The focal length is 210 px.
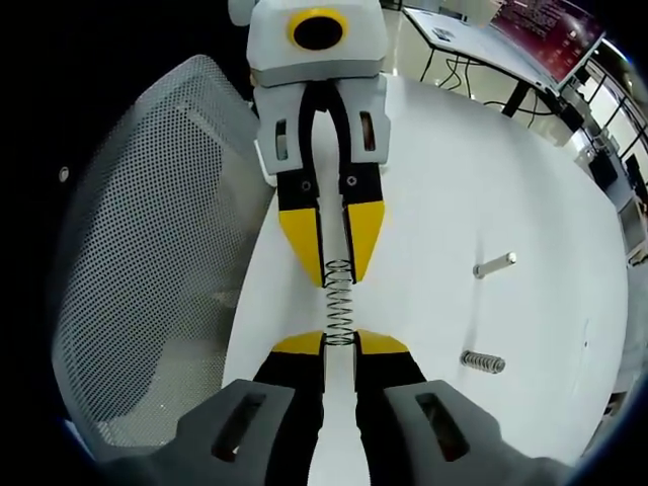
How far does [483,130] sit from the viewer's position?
0.281 metres

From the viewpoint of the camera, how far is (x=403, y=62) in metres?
1.259

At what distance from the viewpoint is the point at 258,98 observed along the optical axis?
107mm

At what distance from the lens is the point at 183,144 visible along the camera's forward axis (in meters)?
0.148

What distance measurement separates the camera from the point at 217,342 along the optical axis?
0.201 meters

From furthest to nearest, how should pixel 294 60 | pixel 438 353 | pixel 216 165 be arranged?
pixel 216 165, pixel 438 353, pixel 294 60

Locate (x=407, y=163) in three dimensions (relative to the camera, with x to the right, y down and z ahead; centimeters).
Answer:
(9.3, -9.3, 24.5)

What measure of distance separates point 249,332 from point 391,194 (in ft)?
0.673

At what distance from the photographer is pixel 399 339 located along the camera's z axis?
175 millimetres

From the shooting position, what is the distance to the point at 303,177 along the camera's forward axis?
116 mm

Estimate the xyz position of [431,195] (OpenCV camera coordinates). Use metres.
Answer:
(0.115, -0.050, 0.228)

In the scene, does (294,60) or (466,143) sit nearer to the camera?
(294,60)

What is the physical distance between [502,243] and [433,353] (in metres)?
0.159

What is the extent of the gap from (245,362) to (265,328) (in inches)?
1.69

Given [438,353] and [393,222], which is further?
[393,222]

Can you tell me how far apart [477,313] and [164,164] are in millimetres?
335

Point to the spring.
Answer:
(339,302)

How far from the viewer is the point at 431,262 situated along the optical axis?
0.201 metres
